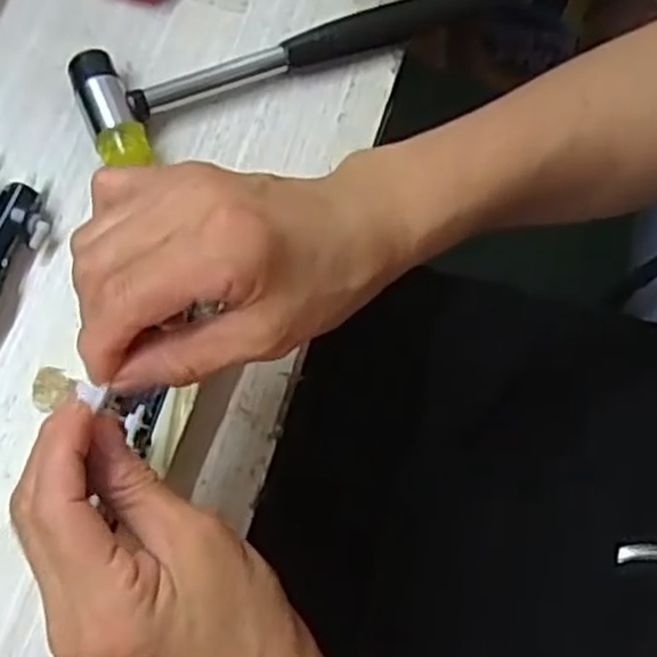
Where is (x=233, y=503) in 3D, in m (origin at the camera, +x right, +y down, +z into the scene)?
(-0.041, 0.074, 0.347)

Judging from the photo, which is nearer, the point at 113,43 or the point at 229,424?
the point at 229,424

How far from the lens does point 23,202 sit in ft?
1.189

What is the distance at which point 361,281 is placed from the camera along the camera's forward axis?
27.4 centimetres

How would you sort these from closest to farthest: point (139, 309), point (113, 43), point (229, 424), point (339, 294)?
point (139, 309)
point (339, 294)
point (229, 424)
point (113, 43)

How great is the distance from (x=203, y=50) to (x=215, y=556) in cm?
27.1

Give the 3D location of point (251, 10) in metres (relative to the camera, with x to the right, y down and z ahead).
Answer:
(-0.041, -0.164, 0.429)

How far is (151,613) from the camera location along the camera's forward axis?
0.762 ft

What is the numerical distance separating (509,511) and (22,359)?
230 mm

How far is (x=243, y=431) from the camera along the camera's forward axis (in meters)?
0.359

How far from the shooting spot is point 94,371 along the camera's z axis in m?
0.259

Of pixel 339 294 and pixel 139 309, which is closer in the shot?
pixel 139 309

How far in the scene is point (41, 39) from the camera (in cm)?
41.2

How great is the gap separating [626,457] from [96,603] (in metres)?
0.253

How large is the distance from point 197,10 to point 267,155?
0.090 metres

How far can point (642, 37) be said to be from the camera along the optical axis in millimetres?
356

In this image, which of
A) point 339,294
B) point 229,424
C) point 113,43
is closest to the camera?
point 339,294

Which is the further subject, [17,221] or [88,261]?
[17,221]

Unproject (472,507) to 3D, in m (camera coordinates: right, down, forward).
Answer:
(0.064, 0.082, 0.394)

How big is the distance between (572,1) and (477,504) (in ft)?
2.735

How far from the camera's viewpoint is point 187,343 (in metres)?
0.260

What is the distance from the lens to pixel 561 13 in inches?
41.48

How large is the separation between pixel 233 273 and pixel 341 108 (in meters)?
0.204
